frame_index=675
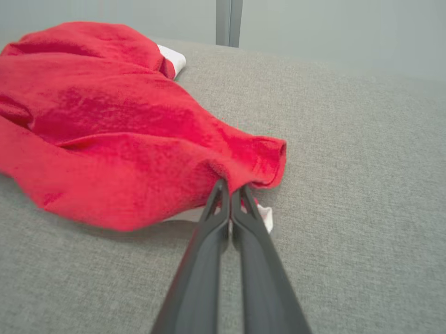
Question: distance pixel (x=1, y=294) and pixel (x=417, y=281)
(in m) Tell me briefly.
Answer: Pixel (x=1, y=294) and pixel (x=417, y=281) are 0.251 m apart.

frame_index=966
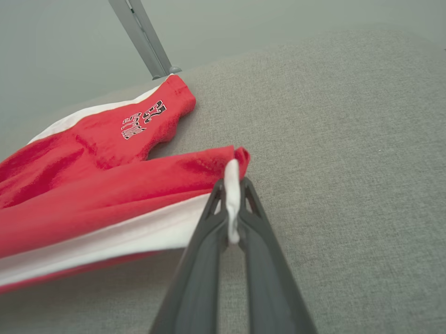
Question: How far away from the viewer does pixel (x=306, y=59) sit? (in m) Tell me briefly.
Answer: The camera sees pixel (x=306, y=59) at a depth of 0.310 m.

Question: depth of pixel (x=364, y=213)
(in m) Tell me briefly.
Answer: The camera depth at pixel (x=364, y=213) is 0.165 m.

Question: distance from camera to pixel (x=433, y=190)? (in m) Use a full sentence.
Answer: Relative to the camera, pixel (x=433, y=190) sits at a depth of 0.163 m.

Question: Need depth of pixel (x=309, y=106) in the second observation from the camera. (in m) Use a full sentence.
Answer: The image puts pixel (x=309, y=106) in the second observation at a depth of 0.248 m.

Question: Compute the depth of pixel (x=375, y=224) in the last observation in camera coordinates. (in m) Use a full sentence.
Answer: The range from the camera to pixel (x=375, y=224) in the last observation is 0.159 m.

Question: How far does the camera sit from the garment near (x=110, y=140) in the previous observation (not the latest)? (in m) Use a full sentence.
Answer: The distance between the lens and the garment near (x=110, y=140) in the previous observation (not the latest) is 0.160 m.

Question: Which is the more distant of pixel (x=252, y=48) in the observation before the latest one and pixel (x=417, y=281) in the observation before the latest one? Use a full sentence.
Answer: Of the two, pixel (x=252, y=48) in the observation before the latest one and pixel (x=417, y=281) in the observation before the latest one, the farther is pixel (x=252, y=48) in the observation before the latest one.

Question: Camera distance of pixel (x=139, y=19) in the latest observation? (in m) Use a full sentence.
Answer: Pixel (x=139, y=19) in the latest observation appears at a camera distance of 0.610 m.

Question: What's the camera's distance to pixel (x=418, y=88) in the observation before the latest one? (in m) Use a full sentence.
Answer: The distance between the lens and pixel (x=418, y=88) in the observation before the latest one is 0.318 m.

